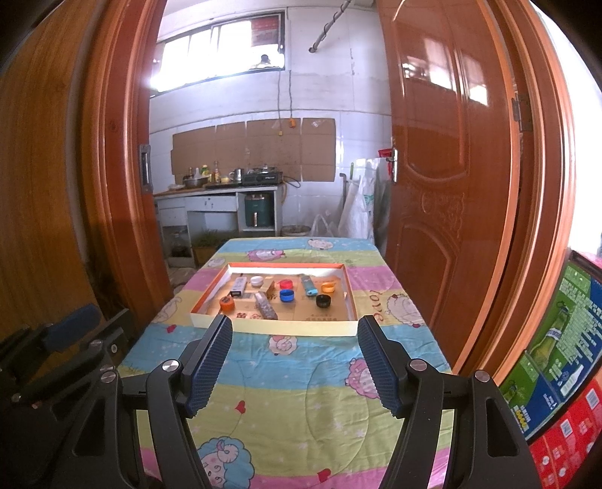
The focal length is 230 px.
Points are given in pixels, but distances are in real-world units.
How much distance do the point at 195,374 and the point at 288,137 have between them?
93.44 inches

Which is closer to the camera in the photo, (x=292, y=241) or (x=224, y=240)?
(x=292, y=241)

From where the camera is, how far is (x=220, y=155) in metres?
2.185

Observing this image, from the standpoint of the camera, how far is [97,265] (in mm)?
312

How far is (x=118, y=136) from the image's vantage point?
0.277 m

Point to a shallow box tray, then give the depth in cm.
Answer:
[275,325], 37.5 cm

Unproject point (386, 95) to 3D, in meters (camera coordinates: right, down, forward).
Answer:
(0.933, -1.685, 1.846)

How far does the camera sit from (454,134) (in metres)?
0.538

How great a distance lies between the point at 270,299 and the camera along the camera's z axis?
0.478m

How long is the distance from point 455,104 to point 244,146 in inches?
81.35

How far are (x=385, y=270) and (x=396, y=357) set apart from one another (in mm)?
567

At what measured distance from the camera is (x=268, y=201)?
77.22 inches

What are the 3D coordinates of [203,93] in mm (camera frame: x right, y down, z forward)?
(-1023, -1805, 1924)

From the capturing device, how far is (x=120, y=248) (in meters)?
0.330

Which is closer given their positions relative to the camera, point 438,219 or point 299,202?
point 438,219

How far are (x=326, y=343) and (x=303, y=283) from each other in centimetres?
18.7

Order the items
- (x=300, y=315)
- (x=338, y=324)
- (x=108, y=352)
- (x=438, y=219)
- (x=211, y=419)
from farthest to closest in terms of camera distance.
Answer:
(x=438, y=219), (x=300, y=315), (x=338, y=324), (x=211, y=419), (x=108, y=352)

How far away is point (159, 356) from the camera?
31.2 centimetres
